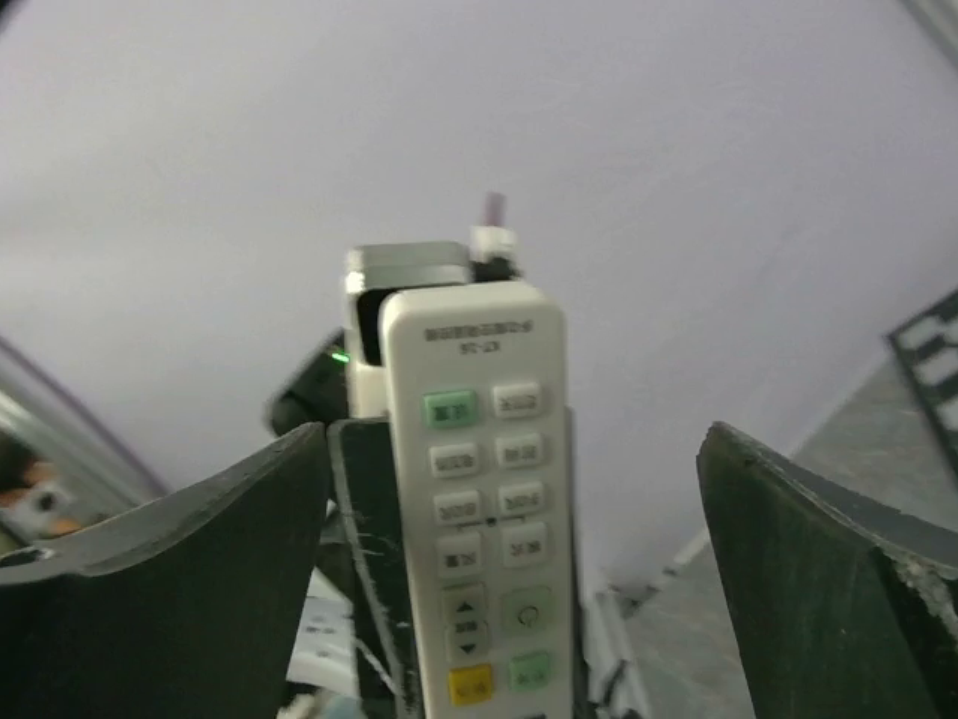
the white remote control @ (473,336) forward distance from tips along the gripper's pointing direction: 12 millimetres
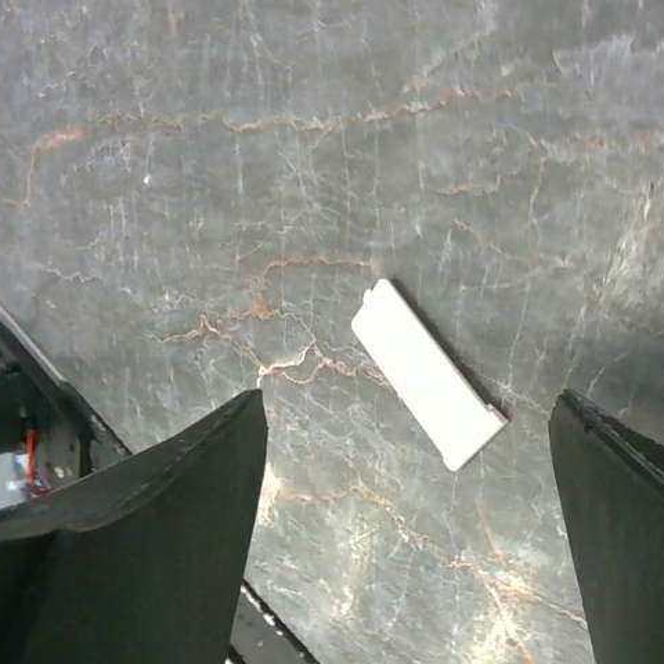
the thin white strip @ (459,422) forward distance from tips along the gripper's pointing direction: 14 millimetres
